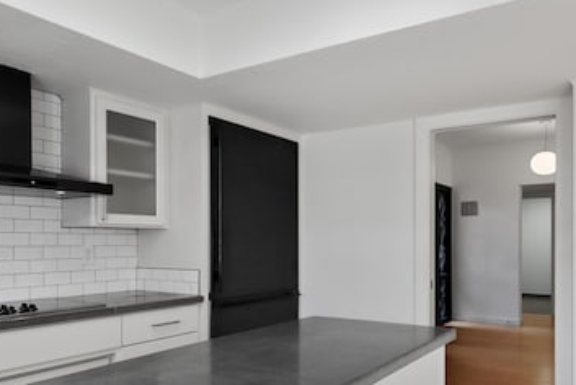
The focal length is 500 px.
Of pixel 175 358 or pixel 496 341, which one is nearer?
pixel 175 358

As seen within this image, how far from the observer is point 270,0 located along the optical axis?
8.73 ft

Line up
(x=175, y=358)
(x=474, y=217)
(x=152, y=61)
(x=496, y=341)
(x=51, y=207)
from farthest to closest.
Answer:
(x=474, y=217), (x=496, y=341), (x=51, y=207), (x=152, y=61), (x=175, y=358)

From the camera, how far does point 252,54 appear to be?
274 centimetres

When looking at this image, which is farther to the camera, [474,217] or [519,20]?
[474,217]

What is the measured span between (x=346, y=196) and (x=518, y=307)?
4.38m

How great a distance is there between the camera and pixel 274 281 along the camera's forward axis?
3882 millimetres

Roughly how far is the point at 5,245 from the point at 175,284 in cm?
97

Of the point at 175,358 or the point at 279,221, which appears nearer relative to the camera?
the point at 175,358

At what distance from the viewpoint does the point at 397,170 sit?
3.82 metres

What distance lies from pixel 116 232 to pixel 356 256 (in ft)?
5.77

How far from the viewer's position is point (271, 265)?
386 centimetres

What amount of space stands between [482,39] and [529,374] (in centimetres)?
352

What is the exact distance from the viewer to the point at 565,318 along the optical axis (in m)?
2.82

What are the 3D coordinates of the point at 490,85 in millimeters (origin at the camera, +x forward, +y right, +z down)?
(2895, 1189, -621)

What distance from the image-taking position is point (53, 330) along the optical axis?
248cm

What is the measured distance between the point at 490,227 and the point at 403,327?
231 inches

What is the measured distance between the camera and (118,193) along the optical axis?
3.28 meters

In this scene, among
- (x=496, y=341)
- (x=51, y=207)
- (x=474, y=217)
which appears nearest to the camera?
(x=51, y=207)

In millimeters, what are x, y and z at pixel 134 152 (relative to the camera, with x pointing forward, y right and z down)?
(3440, -961, -238)

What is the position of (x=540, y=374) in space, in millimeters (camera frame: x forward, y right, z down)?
(4361, 2417, 1731)

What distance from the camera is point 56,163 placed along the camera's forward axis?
3.36m

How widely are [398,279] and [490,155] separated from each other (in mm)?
4459
